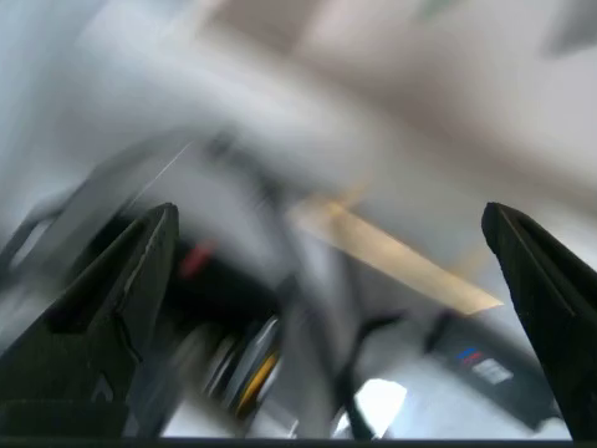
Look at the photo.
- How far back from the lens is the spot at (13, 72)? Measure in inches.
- 41.1 in from the camera.
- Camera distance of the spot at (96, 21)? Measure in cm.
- Close to 97.2 cm.
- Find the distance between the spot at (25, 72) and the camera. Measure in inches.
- Its depth is about 40.9 in.
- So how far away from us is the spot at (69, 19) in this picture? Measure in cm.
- I'd say 98.5 cm.
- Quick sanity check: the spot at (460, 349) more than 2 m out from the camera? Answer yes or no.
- No.
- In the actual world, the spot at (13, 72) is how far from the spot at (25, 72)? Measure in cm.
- Best guess: 3.6 cm.
